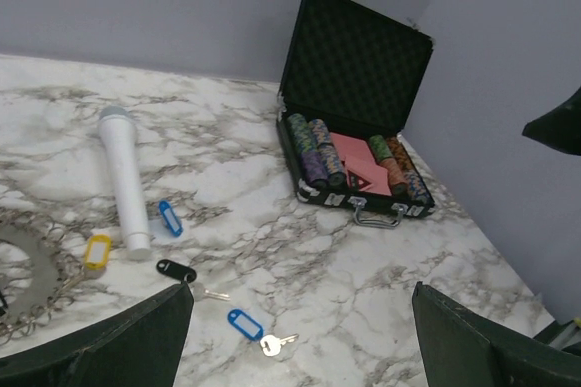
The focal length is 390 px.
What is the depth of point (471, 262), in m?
0.772
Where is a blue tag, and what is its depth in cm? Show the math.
Location: (169, 218)
Edge pixels: (159, 202), (180, 235)
Size in pixels = √((180 − 159)² + (235 − 202)²) = 39 px
Actual size ≈ 4.8 cm
Depth = focal length × actual size / size in pixels = 390 × 4.8 / 39 = 48.0 cm
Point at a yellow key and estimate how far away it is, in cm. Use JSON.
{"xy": [96, 250], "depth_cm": 44.0}
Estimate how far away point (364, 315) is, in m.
0.564
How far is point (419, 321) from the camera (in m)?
0.143
